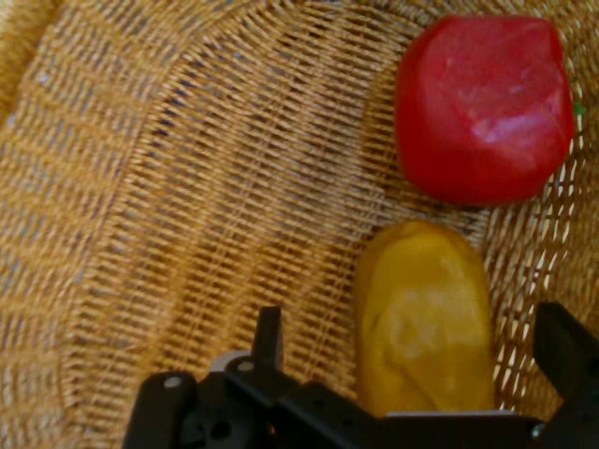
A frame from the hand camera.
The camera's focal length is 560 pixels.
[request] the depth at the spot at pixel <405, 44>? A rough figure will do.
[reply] ~11 in
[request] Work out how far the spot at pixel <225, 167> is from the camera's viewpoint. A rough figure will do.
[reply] ~11 in
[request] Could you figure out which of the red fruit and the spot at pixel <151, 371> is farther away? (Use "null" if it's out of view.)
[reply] The spot at pixel <151, 371>
